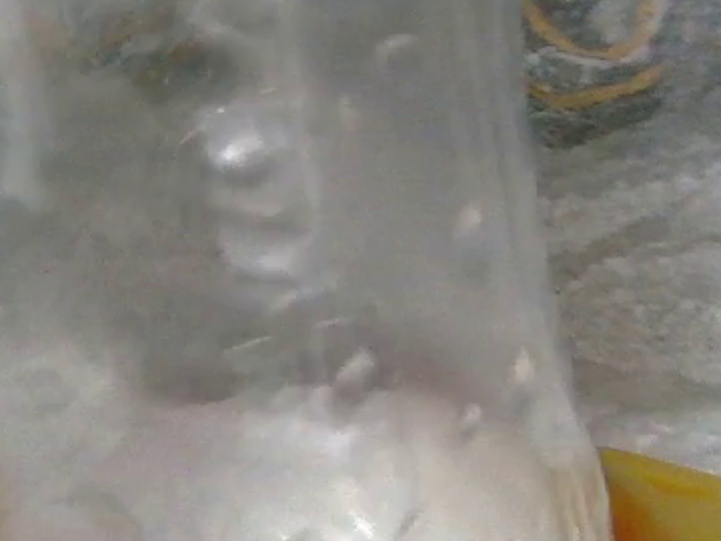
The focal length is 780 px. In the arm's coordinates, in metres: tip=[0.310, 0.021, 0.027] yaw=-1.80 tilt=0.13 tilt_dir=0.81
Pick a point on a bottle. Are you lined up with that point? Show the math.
Bottle: at (159, 229)
Going straight down, the gripper lands at: (287, 414)
Error right in the picture ≈ -0.014 m
Error up in the picture ≈ 0.030 m
Picture right, in the arm's axes = (cos(yaw), sin(yaw)) = (cos(-1.80), sin(-1.80)) = (-0.227, -0.974)
Picture up, in the arm's axes = (-sin(yaw), cos(yaw)) = (0.974, -0.227)
Move = error right * picture right + error up * picture up = -0.014 * (-0.227, -0.974) + 0.030 * (0.974, -0.227) = (0.032, 0.007) m
Target = tip + move = (0.310, 0.021) + (0.032, 0.007) = (0.342, 0.028) m
Length of the move = sqrt(0.032^2 + 0.007^2) = 0.033 m
Lined up (within 0.02 m)? 0.033 >= 0.02, so no
